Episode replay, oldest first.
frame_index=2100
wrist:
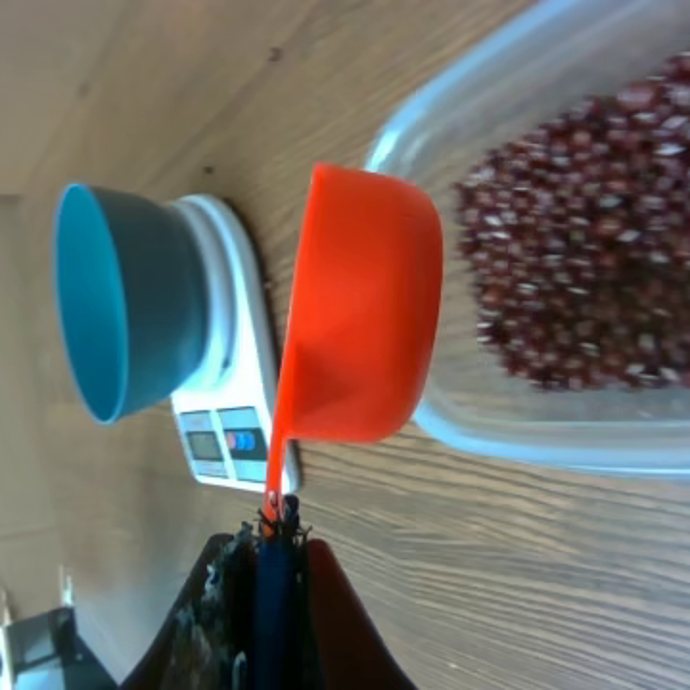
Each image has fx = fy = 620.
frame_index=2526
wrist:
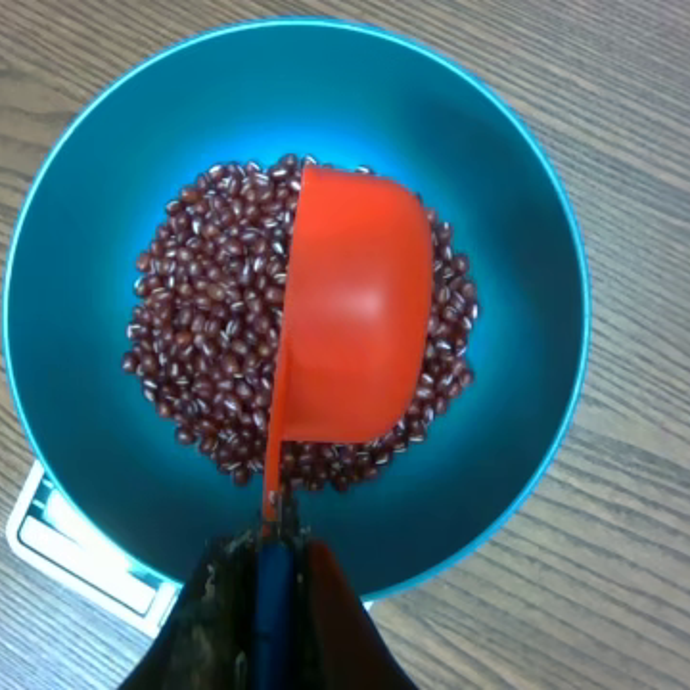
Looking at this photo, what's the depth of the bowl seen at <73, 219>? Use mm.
The camera is 200 millimeters from the bowl seen at <73, 219>.
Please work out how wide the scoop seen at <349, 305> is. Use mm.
I'd say 30 millimeters.
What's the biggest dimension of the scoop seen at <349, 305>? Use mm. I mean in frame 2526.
Approximately 57 millimeters.
